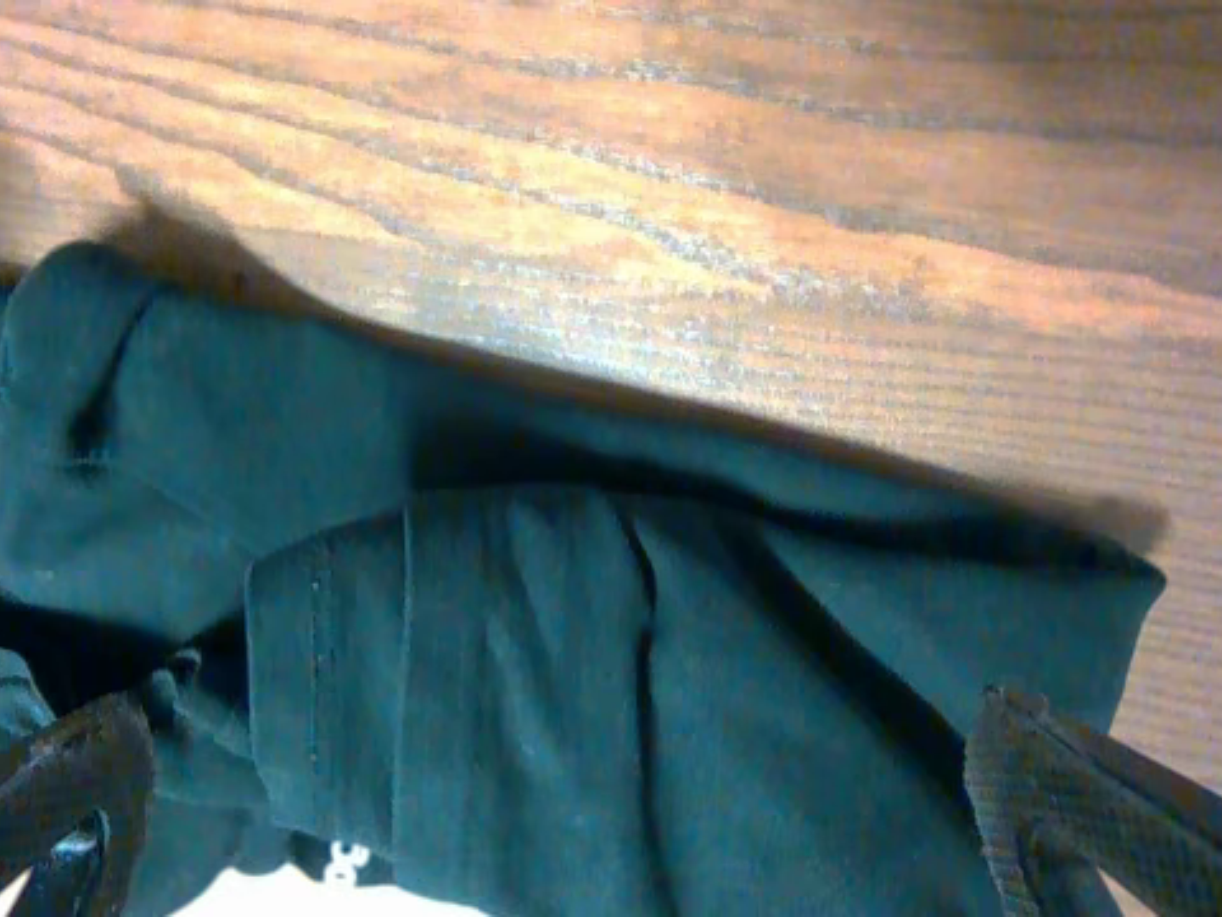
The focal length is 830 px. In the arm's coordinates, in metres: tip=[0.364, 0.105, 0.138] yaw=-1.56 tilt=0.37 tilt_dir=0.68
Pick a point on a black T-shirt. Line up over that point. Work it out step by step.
Black T-shirt: at (563, 650)
Where the gripper would land: (667, 526)
Error right in the image ~ -0.024 m
Error up in the image ~ -0.029 m
Image right, in the arm's axes = (cos(yaw), sin(yaw)) = (cos(-1.56), sin(-1.56)) = (0.011, -1.000)
Image up, in the arm's axes = (-sin(yaw), cos(yaw)) = (1.000, 0.011)
Move = error right * image right + error up * image up = -0.024 * (0.011, -1.000) + (-0.029) * (1.000, 0.011) = (-0.029, 0.024) m
Goal = tip + move = (0.364, 0.105) + (-0.029, 0.024) = (0.335, 0.129) m
Distance to move = sqrt((-0.029)**2 + 0.024**2) = 0.038 m
Lined up already (within 0.02 m)? 0.038 >= 0.02, so no
